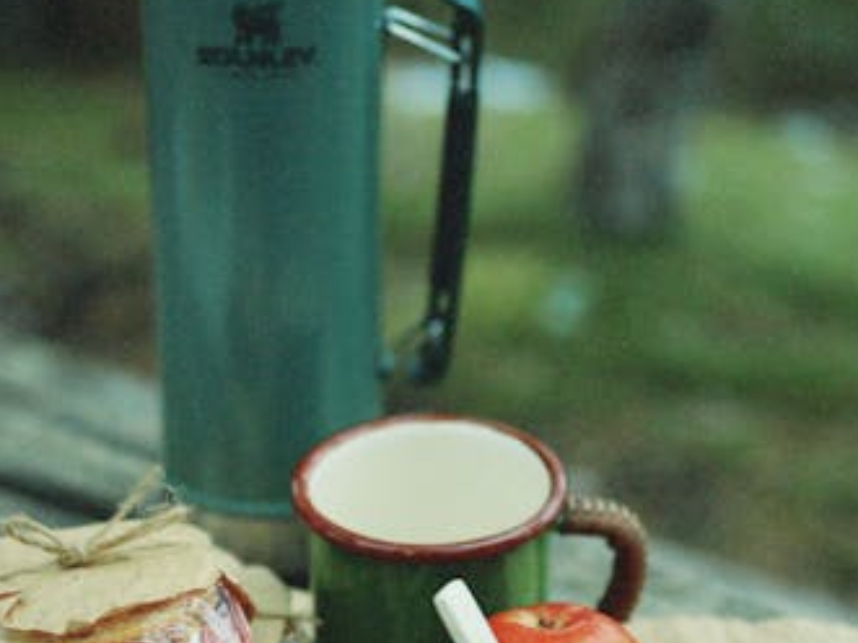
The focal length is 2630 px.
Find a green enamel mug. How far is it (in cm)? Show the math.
Position in the image: (431, 540)
Edge pixels: (320, 636), (558, 457)
Span in pixels = √((558 - 320)² + (636 - 457)²) = 298 px
True span ≈ 10.7 cm
Distance = focal length × true span / span in pixels = 2630 × 10.7 / 298 = 94.4 cm
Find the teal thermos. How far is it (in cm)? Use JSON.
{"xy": [273, 89], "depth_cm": 99.3}
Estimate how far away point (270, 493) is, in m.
1.05
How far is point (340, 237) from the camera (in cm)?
102.9
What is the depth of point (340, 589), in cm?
93.1
